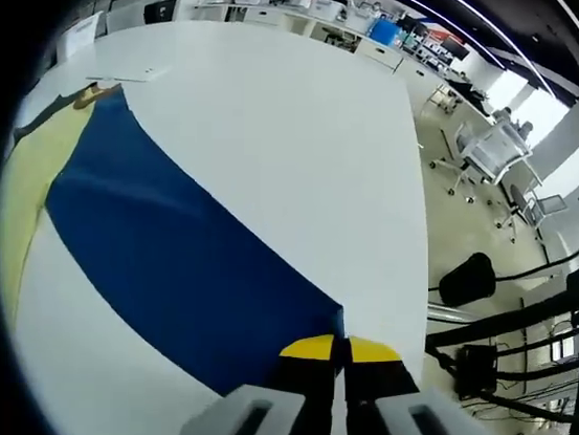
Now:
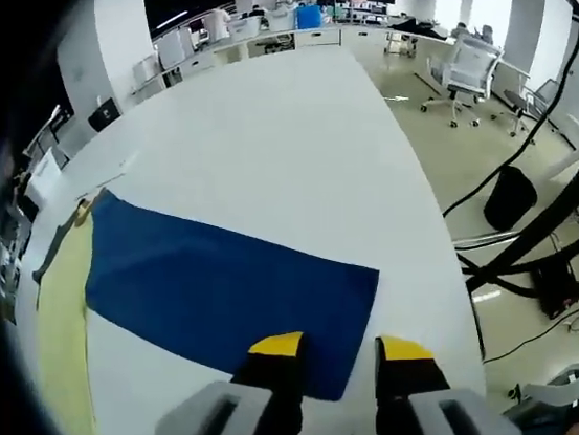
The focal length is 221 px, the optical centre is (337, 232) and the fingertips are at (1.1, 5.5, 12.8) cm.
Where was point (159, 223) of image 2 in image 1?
[154, 160]
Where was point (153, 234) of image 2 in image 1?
[143, 169]
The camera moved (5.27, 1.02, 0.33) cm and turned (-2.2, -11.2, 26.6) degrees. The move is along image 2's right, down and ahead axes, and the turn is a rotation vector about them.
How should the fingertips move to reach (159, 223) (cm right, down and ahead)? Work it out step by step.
Same point in image 1: (154, 160)
Lens distortion: too large to triangulate
Depth ≈ 16.6 cm
Right of the camera ≈ -17.6 cm
Down from the camera ≈ -0.9 cm
From the fingertips = (right, down, depth) − fingertips = (-17.6, -0.9, 16.6) − (1.1, 5.5, 12.8) = (-18.7, -6.4, 3.8) cm
Between the fingers? no
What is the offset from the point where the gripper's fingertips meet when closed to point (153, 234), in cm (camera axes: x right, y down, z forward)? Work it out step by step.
Same point in image 1: (143, 169)
Lens distortion: too large to triangulate
Depth ≈ 15.9 cm
Right of the camera ≈ -17.9 cm
Down from the camera ≈ 0.1 cm
From the fingertips = (right, down, depth) − fingertips = (-17.9, 0.1, 15.9) − (1.1, 5.5, 12.8) = (-19.0, -5.4, 3.1) cm
Between the fingers? no
